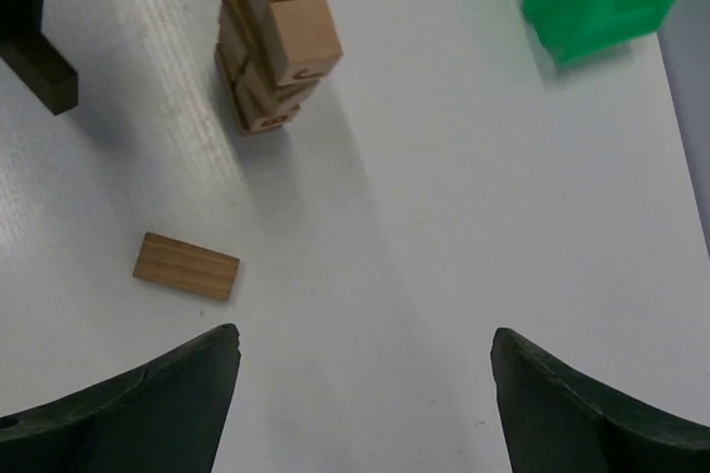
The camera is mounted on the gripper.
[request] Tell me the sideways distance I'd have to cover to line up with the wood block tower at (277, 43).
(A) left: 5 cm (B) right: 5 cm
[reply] (A) left: 5 cm
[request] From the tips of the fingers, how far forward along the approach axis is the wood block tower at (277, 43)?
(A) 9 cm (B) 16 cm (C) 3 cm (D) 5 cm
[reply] (B) 16 cm
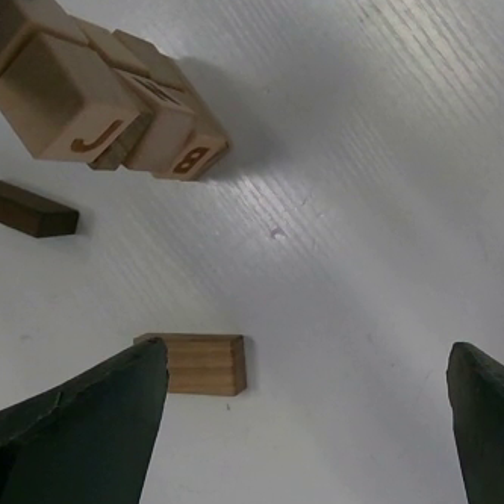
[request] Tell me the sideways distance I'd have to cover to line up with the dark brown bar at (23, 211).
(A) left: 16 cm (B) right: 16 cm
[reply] (A) left: 16 cm
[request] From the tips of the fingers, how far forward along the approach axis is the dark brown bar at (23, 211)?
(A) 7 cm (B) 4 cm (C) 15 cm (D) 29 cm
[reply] (C) 15 cm
